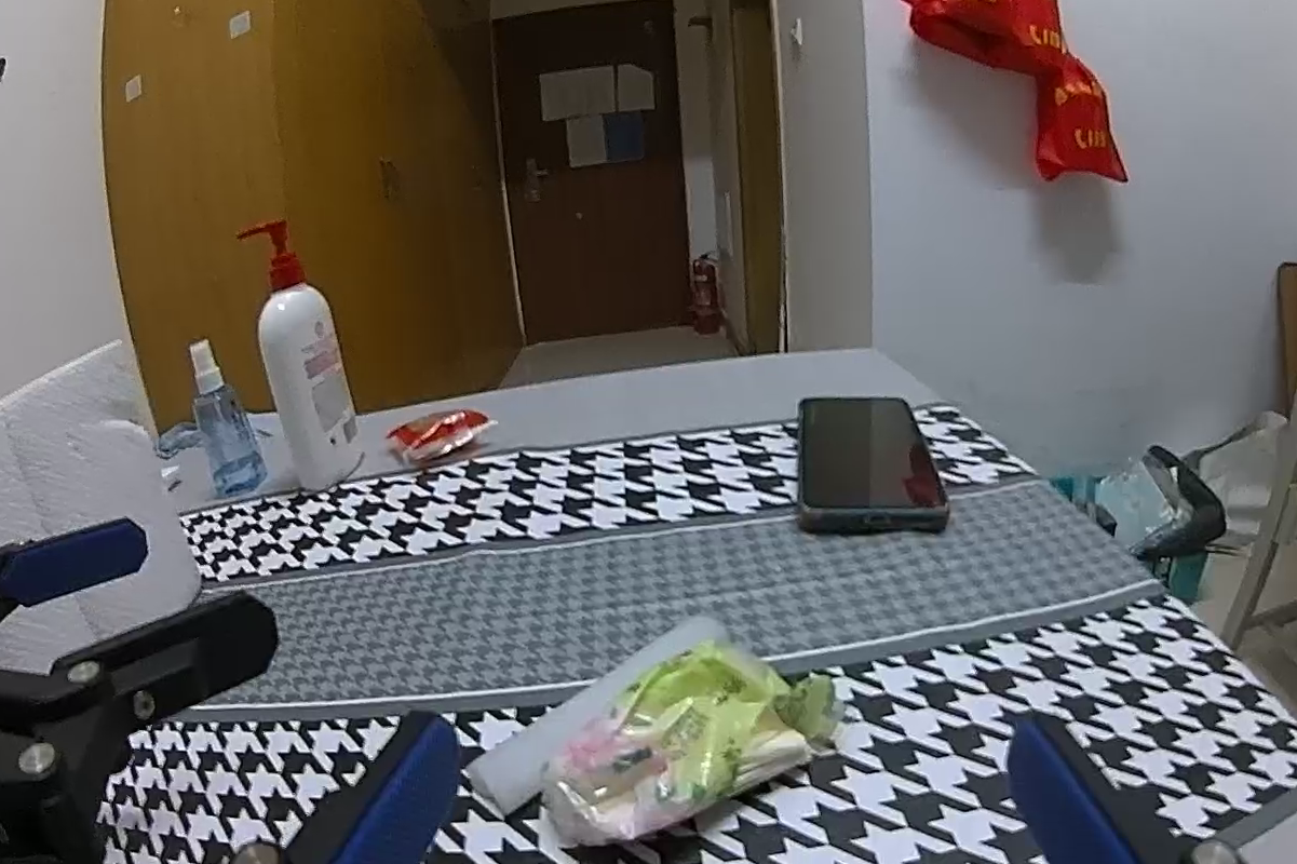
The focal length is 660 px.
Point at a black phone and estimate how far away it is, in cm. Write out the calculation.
Position in the image: (866, 468)
Edge pixels: (799, 465), (934, 465)
Apparent size = 934 - 799 = 135 px
Real size ~ 7.6 cm
Distance = focal length * real size / apparent size = 660 * 7.6 / 135 = 37.2 cm
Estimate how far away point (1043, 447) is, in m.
1.537
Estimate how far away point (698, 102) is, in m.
3.208
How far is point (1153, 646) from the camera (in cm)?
23.3
